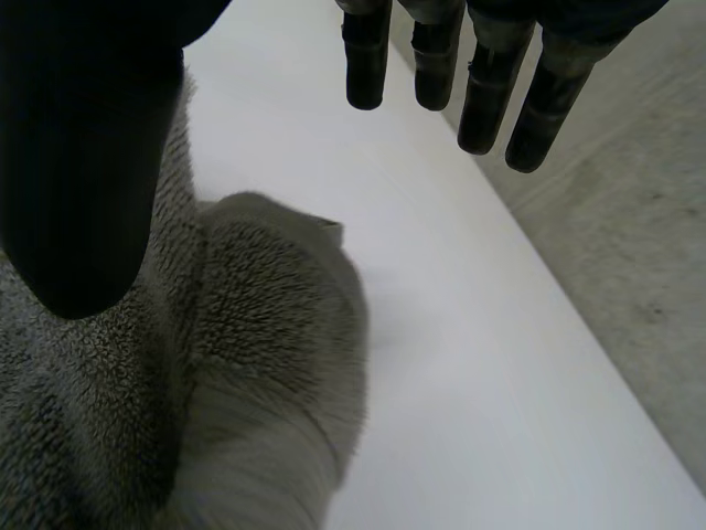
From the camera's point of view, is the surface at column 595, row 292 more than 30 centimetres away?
Yes
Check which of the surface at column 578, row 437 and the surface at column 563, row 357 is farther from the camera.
The surface at column 563, row 357
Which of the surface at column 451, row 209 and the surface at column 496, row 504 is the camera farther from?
The surface at column 451, row 209
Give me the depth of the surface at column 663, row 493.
Around 44.0 centimetres
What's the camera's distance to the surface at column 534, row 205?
Around 60.8 centimetres
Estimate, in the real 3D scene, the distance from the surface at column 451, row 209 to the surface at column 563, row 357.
Around 21.3 centimetres
